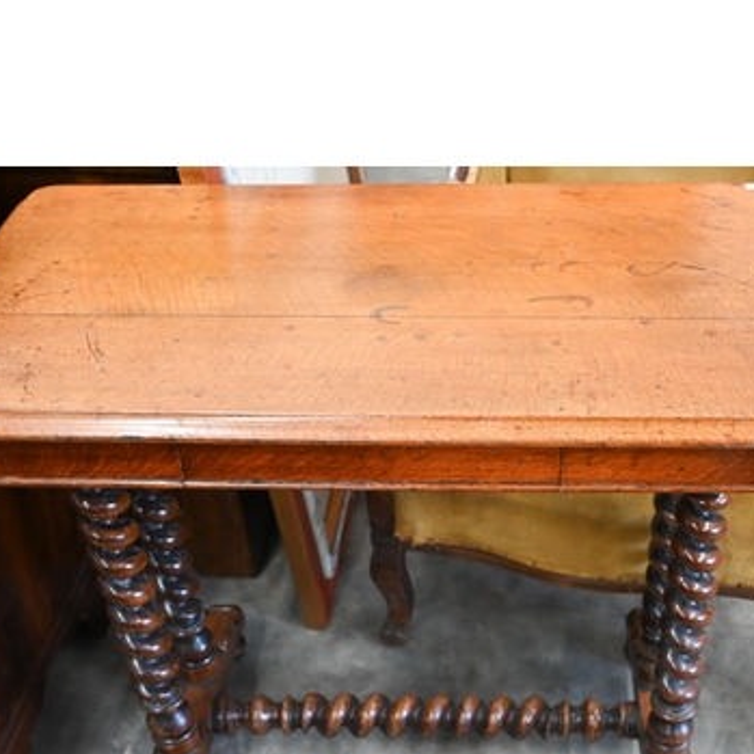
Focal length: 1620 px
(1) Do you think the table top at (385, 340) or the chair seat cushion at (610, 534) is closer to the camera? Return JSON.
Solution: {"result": "table top"}
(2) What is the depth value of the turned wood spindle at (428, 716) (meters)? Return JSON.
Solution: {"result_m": 2.05}
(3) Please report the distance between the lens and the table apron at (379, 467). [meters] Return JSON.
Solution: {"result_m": 1.59}
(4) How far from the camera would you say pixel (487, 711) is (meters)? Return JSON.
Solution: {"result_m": 2.06}
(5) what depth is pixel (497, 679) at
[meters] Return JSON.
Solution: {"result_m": 2.24}
